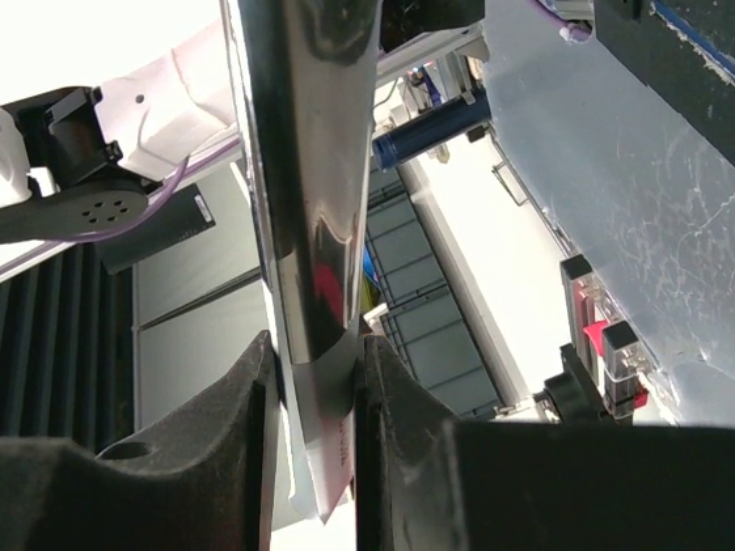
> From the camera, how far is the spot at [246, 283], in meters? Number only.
3.37
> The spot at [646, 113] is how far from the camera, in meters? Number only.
0.38
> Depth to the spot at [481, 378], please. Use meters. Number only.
2.32
